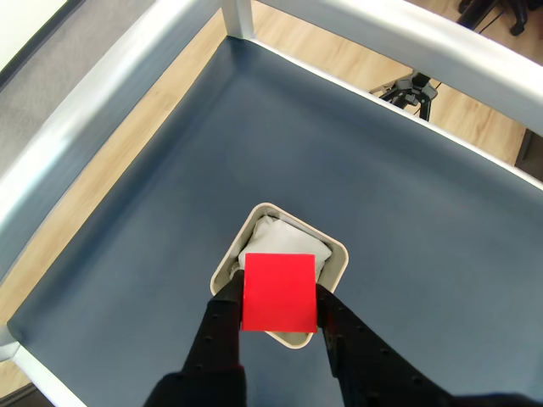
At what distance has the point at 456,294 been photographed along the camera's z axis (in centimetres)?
22.0

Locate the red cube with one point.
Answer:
(279, 292)

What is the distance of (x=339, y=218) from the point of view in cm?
23.7

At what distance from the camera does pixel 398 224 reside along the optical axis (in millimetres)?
234

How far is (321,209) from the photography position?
0.24 metres

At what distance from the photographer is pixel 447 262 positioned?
8.89 inches

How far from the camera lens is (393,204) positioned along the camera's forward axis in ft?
0.78

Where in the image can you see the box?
[334,249]

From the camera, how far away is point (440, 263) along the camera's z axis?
22.6cm

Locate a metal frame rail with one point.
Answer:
[111,92]

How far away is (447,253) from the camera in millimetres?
227
